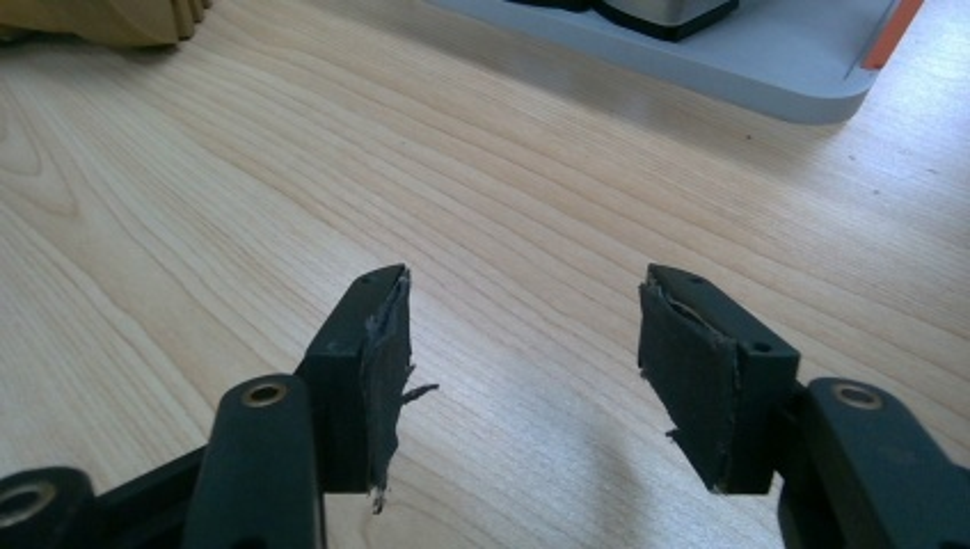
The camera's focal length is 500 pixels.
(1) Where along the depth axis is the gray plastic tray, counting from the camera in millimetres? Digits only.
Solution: 208
